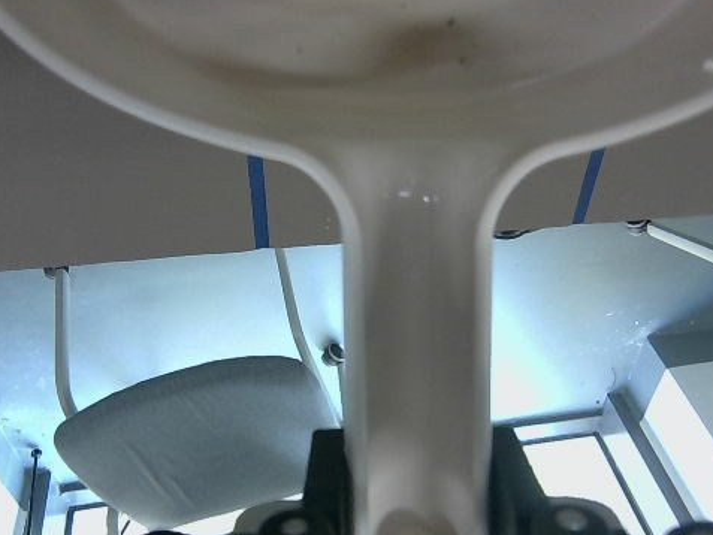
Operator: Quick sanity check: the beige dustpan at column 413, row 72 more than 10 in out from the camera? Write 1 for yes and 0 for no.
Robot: 0
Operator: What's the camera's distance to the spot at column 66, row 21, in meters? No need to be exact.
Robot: 0.15
